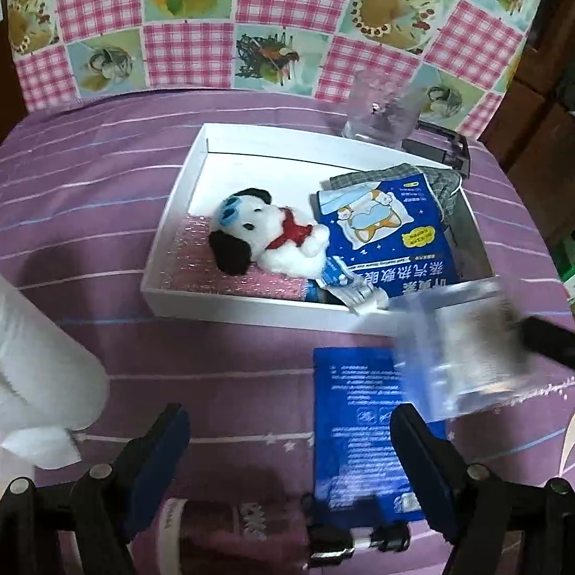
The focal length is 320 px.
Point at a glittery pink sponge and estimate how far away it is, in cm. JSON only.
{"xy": [192, 269], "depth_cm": 22.0}
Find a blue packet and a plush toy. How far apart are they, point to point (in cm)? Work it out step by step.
Blue packet: at (386, 227), depth ≈ 23.0 cm
Plush toy: at (249, 229), depth ≈ 18.6 cm
Gap in the image plane ≈ 10.1 cm
Depth gap = 23.0 - 18.6 = 4.4 cm
Distance = √(gap in the image plane² + depth gap²) = √(10.1² + 4.4²) = 11.0 cm
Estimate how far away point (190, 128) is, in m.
0.31
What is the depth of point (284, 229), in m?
0.19
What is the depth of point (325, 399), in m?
0.20
